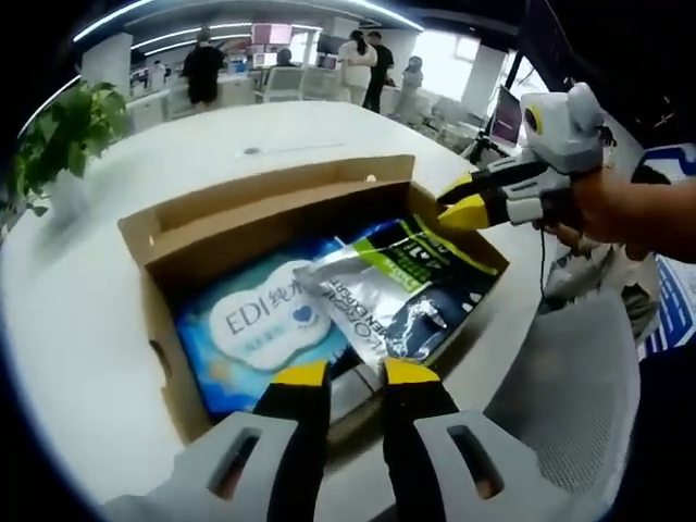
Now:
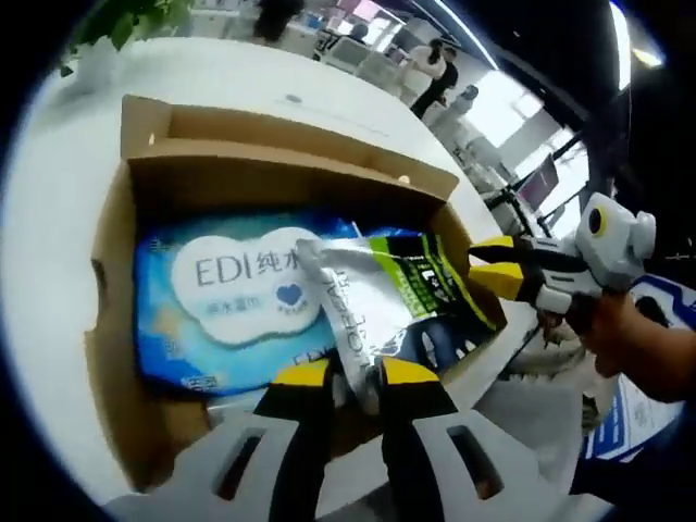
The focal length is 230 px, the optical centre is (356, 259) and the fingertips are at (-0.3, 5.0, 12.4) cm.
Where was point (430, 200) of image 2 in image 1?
[397, 187]
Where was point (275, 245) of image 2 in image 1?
[279, 281]
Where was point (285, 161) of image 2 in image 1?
[264, 215]
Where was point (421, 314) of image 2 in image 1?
[416, 288]
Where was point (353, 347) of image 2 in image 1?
[362, 334]
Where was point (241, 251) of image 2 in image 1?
[256, 296]
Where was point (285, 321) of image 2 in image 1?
[307, 335]
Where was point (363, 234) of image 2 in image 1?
[347, 242]
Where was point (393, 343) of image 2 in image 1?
[397, 319]
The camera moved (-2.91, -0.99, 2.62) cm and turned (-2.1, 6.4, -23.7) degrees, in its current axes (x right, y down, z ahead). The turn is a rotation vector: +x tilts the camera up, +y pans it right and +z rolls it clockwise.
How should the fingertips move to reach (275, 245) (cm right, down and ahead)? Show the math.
In image 1: (279, 281)
Lens distortion: small
Corrected for the turn = (279, 281) rotated by (2.1, -6.4, 23.7) degrees = (249, 234)
Parallax in x = 249 − 275 = -26 px
Pixels from centre = 249 − 356 = -107 px
Depth = (focal length × move right − pixels from centre × move ahead) ÷ parallax = (230 × (-2.91) − (-107) × 2.62) ÷ (-26) = (-669.3 − (-280.34)) ÷ (-26) = -388.96 ÷ (-26) = 15.0 cm
Right of the camera ≈ -5.5 cm
Down from the camera ≈ -1.0 cm
Offset = (right, down, depth) − fingertips = (-5.5, -1.0, 15.0) − (-0.3, 5.0, 12.4) = (-5.2, -6.0, 2.6) cm
Would closing now pinch that exact spot? no
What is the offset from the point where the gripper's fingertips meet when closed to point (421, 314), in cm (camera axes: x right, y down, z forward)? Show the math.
In image 1: (416, 288)
Lens distortion: small
Corrected for the turn = (416, 288) rotated by (2.1, -6.4, 23.7) degrees = (375, 295)
Parallax in x = 375 − 421 = -46 px
Pixels from centre = 375 − 356 = 19 px
Depth = (focal length × move right − pixels from centre × move ahead) ÷ parallax = (230 × (-2.91) − 19 × 2.62) ÷ (-46) = (-669.3 − 49.78) ÷ (-46) = -719.08 ÷ (-46) = 15.6 cm
Right of the camera ≈ 4.6 cm
Down from the camera ≈ 3.9 cm
Offset = (right, down, depth) − fingertips = (4.6, 3.9, 15.6) − (-0.3, 5.0, 12.4) = (4.9, -1.1, 3.2) cm
Would closing now pinch that exact spot? no
